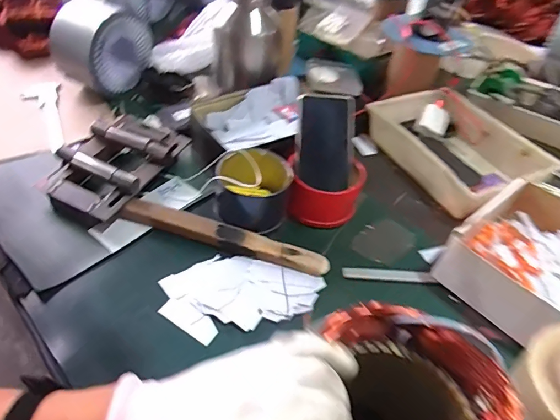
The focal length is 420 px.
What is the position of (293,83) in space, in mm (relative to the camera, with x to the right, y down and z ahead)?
(22, -225, 742)

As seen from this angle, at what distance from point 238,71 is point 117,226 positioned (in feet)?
1.185

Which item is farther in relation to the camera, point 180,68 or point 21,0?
point 21,0

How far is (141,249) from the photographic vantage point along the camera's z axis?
53.1cm

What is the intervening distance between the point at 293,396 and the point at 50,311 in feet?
1.129

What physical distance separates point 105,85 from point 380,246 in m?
0.539

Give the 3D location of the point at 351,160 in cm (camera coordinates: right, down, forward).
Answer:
(9.9, -7.0, 60.4)

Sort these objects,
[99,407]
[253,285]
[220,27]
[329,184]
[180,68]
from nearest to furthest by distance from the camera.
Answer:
[99,407], [253,285], [329,184], [220,27], [180,68]

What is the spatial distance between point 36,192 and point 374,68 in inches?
26.15

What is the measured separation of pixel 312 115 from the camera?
60.6 cm

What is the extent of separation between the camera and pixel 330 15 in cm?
90.0

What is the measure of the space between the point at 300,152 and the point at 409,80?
0.286 metres

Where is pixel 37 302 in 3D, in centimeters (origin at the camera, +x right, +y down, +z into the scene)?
(-27.9, 10.7, 46.3)

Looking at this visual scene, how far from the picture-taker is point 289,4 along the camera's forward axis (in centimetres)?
78.5

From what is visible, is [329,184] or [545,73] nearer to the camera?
[329,184]

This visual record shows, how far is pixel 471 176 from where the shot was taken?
68.2cm

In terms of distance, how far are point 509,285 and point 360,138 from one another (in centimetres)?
33.6

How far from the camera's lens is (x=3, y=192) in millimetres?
553

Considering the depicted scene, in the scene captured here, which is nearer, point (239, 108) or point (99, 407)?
point (99, 407)

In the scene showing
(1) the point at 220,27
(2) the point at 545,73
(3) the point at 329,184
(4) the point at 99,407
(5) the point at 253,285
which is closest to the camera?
(4) the point at 99,407

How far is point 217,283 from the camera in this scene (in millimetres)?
507

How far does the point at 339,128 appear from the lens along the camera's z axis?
0.608 metres

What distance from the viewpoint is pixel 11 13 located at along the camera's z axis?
32.44 inches
